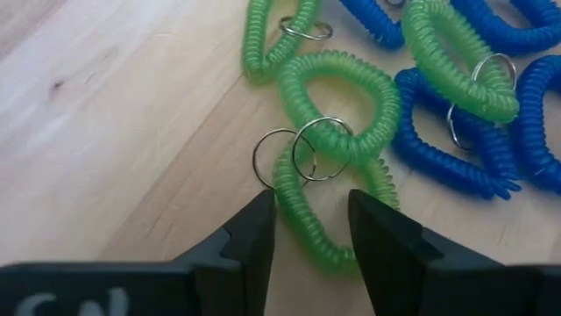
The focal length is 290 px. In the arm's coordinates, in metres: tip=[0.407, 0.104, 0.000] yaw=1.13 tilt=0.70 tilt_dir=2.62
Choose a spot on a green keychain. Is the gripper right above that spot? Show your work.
Green keychain: at (301, 206)
Where the gripper would land: (307, 207)
Error right in the picture ≈ -0.003 m
Error up in the picture ≈ 0.000 m
Picture right, in the arm's axes = (cos(yaw), sin(yaw)) = (cos(1.13), sin(1.13)) = (0.427, 0.904)
Picture up, in the arm's axes = (-sin(yaw), cos(yaw)) = (-0.904, 0.427)
Move = error right × picture right + error up × picture up = -0.003 × (0.427, 0.904) + 0.000 × (-0.904, 0.427) = (-0.001, -0.003) m
Goal = tip + move = (0.407, 0.104) + (-0.001, -0.003) = (0.406, 0.101) m
Length of the move = √((-0.001)² + (-0.003)²) = 0.003 m
Lined up (within 0.02 m)? 0.003 < 0.02, so yes
